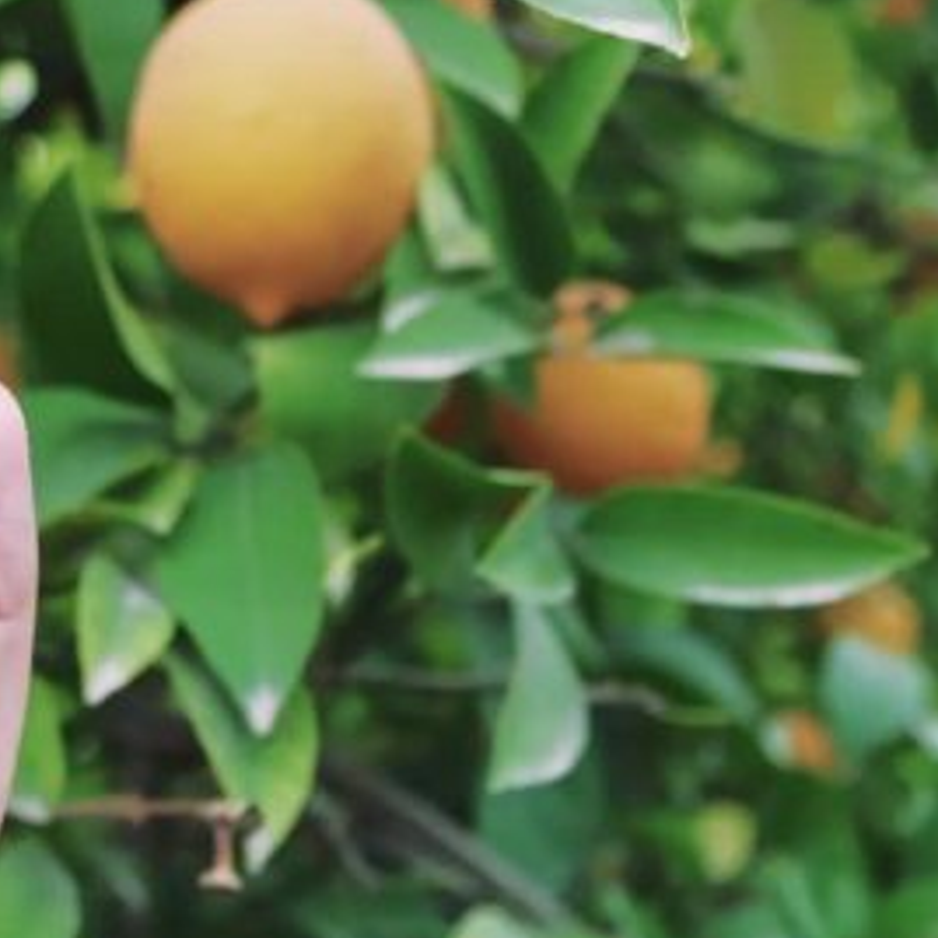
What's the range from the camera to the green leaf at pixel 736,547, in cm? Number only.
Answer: 65.3
